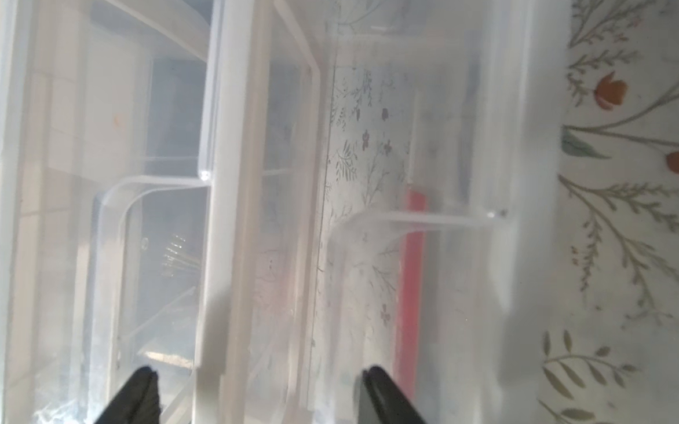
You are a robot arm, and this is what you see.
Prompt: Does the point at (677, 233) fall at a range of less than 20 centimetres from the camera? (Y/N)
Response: Y

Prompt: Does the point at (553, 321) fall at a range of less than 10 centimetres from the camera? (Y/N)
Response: N

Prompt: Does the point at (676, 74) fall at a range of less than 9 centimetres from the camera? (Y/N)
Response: N

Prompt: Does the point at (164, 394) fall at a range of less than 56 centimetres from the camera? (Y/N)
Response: Y

